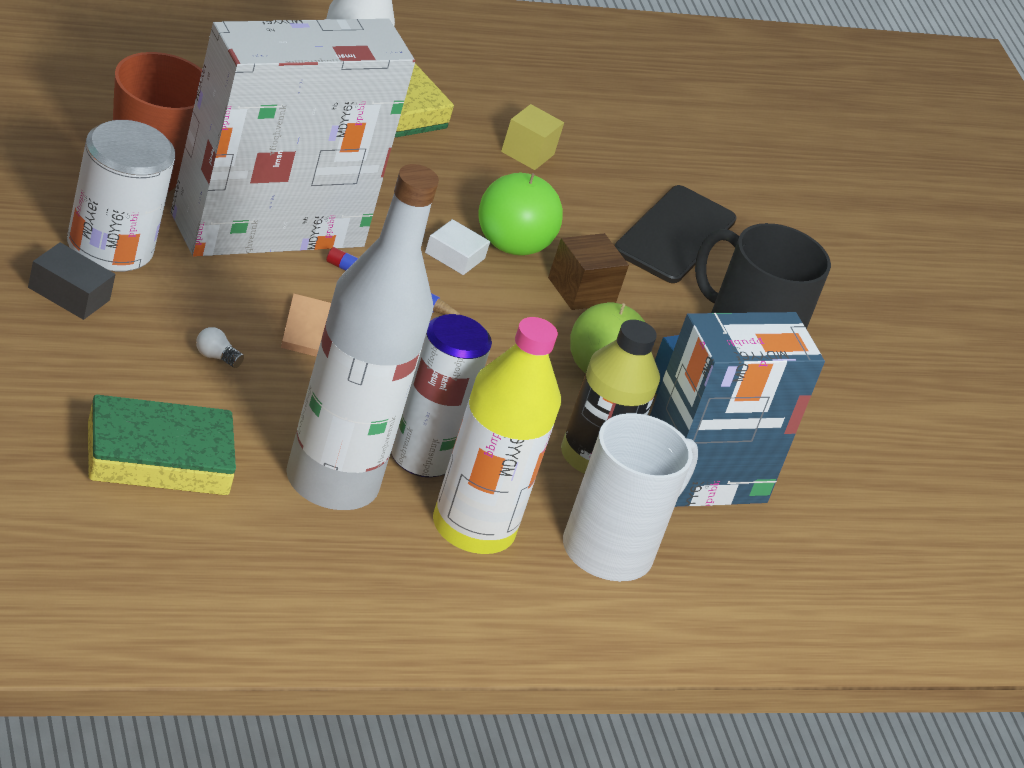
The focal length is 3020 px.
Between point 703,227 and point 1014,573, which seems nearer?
point 1014,573

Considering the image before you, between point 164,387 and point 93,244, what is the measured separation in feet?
0.52

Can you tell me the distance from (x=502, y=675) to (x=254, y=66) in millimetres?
554

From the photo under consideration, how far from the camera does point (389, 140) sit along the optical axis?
2580 mm

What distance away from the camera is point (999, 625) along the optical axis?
247.2 centimetres

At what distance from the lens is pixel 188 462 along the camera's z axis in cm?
233.2

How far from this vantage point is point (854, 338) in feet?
8.97

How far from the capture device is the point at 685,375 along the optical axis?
7.975 feet

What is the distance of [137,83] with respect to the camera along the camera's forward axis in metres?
2.63

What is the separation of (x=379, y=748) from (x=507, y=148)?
36.61 inches

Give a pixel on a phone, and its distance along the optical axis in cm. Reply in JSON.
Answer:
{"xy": [673, 233], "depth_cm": 277.5}

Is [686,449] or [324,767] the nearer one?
[686,449]

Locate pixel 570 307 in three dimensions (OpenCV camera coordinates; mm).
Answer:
(52, -67, 2659)

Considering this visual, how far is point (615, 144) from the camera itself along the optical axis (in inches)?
113.41

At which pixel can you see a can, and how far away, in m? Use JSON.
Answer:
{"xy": [440, 394], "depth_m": 2.375}

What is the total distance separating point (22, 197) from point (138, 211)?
0.14 m

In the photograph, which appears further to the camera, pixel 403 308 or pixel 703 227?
pixel 703 227

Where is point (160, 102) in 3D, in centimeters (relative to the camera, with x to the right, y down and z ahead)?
(-30.8, -24.7, 264.7)

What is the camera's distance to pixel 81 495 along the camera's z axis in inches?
91.19
